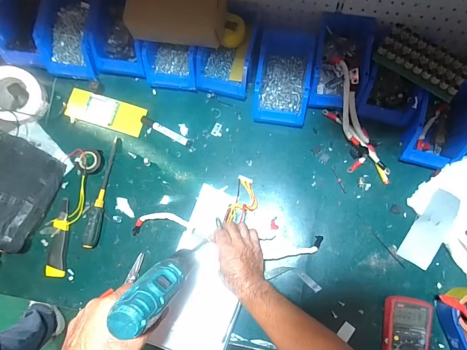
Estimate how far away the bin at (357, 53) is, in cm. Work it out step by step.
Opposite edges: (349, 14), (335, 108)
True span across the line of sight ≈ 21.2 cm
Span in pixels = sqrt((349 - 335)^2 + (108 - 14)^2) = 95 px
Focal length ≈ 280 px
Distance from the camera = focal length * true span / span in pixels = 280 * 21.2 / 95 = 62.5 cm
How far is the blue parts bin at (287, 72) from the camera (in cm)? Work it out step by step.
Opposite edges: (289, 30), (277, 124)
True span across the line of sight ≈ 21.4 cm
Span in pixels = sqrt((289 - 277)^2 + (124 - 30)^2) = 95 px
Distance from the camera = focal length * true span / span in pixels = 280 * 21.4 / 95 = 63.1 cm
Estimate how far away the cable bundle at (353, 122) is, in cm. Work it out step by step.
Opposite edges: (344, 60), (383, 184)
True span across the line of sight ≈ 28.7 cm
Span in pixels = sqrt((383 - 344)^2 + (184 - 60)^2) = 130 px
Distance from the camera = focal length * true span / span in pixels = 280 * 28.7 / 130 = 61.8 cm
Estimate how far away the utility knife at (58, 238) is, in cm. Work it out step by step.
Opposite edges: (63, 199), (57, 278)
True span across the line of sight ≈ 18.1 cm
Span in pixels = sqrt((63 - 57)^2 + (278 - 199)^2) = 79 px
Distance from the camera = focal length * true span / span in pixels = 280 * 18.1 / 79 = 64.2 cm
